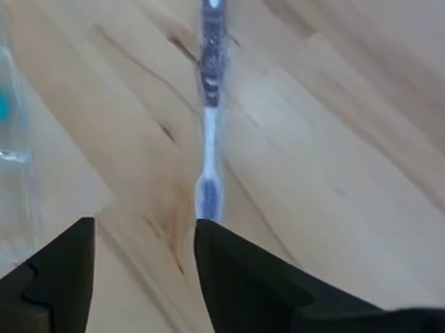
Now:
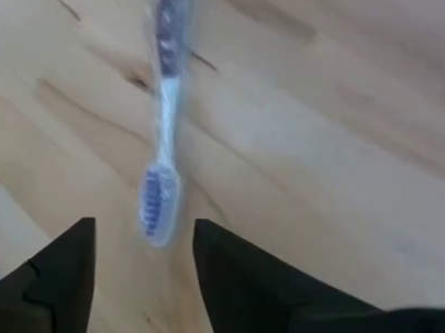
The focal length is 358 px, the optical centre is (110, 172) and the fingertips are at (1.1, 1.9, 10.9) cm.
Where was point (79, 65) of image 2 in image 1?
[130, 19]
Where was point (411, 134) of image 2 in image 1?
[366, 119]
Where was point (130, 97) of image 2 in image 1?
[167, 52]
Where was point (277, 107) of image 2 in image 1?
[279, 82]
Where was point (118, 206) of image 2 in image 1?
[144, 136]
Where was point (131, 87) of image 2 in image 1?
[170, 45]
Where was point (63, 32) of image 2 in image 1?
out of view
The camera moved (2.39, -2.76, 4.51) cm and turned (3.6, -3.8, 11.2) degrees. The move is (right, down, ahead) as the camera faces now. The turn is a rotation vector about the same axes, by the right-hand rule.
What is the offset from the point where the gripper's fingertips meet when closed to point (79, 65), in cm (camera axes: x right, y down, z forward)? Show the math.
In image 1: (130, 19)
Lens distortion: small
Corrected for the turn = (130, 19) rotated by (-3.6, 3.8, -11.2) degrees = (126, 41)
Parallax in x = 126 - 79 = 47 px
Pixels from centre = 126 - 110 = 16 px
Depth = (focal length · move right - pixels from centre · move ahead) / parallax = (358 · 2.39 - 16 · 4.51) / 47 = (855.62 - 72.16) / 47 = 783.46 / 47 = 16.7 cm
Right of the camera = (x - centre x) · depth / focal length = (79 - 110) · 16.7 / 358 = -1.4 cm
Down from the camera = (y - centre y) · depth / focal length = (65 - 172) · 16.7 / 358 = -5.0 cm
From the fingertips = (right, down, depth) - fingertips = (-1.4, -5.0, 16.7) - (1.1, 1.9, 10.9) = (-2.5, -6.9, 5.8) cm
Would closing now pinch that exact spot? no
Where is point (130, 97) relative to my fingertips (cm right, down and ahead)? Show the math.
In image 1: (167, 52)
Lens distortion: small
Corrected for the turn = (167, 52) rotated by (-3.6, 3.8, -11.2) degrees = (168, 64)
Parallax in x = 168 - 130 = 38 px
Pixels from centre = 168 - 110 = 58 px
Depth = (focal length · move right - pixels from centre · move ahead) / parallax = (358 · 2.39 - 58 · 4.51) / 38 = (855.62 - 261.58) / 38 = 594.04 / 38 = 15.6 cm
Right of the camera = (x - centre x) · depth / focal length = (130 - 110) · 15.6 / 358 = 0.9 cm
Down from the camera = (y - centre y) · depth / focal length = (97 - 172) · 15.6 / 358 = -3.3 cm
From the fingertips = (right, down, depth) - fingertips = (0.9, -3.3, 15.6) - (1.1, 1.9, 10.9) = (-0.2, -5.2, 4.7) cm
Would closing now pinch that exact spot? no
